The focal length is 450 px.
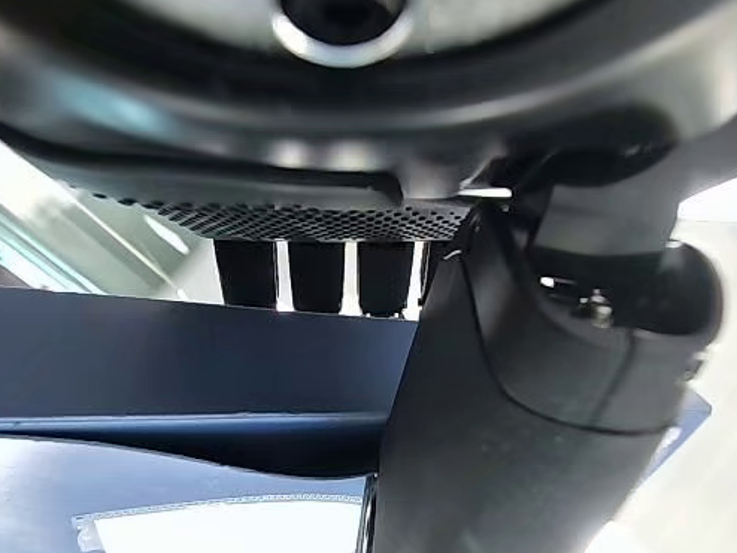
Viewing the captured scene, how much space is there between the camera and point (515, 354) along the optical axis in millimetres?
54

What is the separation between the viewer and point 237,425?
91 mm

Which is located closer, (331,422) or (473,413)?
(473,413)

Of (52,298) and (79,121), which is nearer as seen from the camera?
(79,121)

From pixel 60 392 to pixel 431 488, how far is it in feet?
0.253

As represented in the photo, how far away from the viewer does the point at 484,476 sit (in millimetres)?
62

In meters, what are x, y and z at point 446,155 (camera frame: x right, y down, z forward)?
(0.009, -0.014, 0.057)

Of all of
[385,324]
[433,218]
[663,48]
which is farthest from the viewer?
[385,324]

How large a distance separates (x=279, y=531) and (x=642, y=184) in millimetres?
103

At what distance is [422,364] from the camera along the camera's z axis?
0.067 m

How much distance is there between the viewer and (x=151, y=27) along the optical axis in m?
0.047

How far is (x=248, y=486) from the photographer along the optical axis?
0.315ft

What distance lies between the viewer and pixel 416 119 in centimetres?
5.2

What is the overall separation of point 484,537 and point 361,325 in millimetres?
58

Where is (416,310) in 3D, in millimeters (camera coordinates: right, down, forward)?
(16, 11, 145)

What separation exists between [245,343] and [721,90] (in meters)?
0.093

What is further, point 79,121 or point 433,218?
point 433,218

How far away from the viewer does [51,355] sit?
0.097 meters

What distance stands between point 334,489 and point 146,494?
4.3 centimetres

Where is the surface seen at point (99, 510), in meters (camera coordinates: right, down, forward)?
(-0.062, 0.054, 0.099)

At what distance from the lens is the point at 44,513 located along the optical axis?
0.099 metres

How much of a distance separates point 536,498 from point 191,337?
0.262 feet

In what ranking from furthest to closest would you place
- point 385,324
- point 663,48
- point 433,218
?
1. point 385,324
2. point 433,218
3. point 663,48
